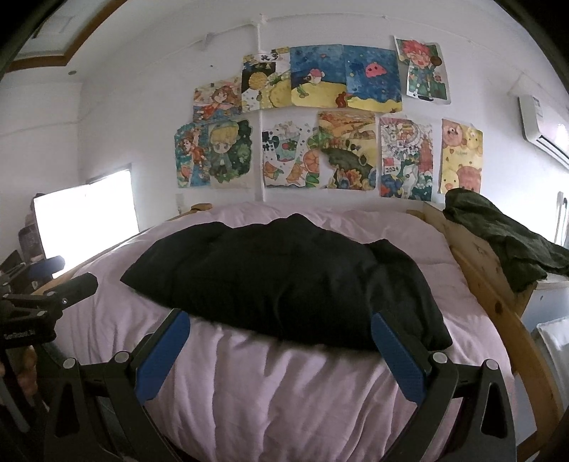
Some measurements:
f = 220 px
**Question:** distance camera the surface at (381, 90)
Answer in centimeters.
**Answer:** 70.2 cm

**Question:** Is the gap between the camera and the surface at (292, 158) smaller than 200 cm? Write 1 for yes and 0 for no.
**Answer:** 1

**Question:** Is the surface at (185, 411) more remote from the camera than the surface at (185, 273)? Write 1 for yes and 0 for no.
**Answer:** 0

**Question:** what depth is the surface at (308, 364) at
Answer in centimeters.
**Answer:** 24.1 cm

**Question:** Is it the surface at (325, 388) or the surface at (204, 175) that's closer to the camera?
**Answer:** The surface at (325, 388)

